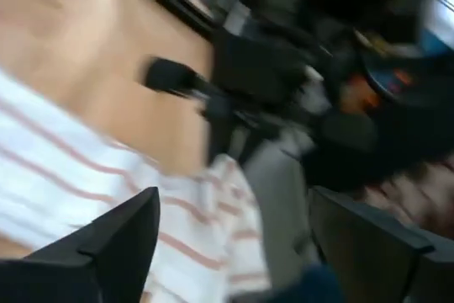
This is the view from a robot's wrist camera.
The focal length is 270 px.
fingertip plane to the towel seen at [38, 160] (cm): 12.5
the towel seen at [38, 160] left-right offset (cm): 16.0 left
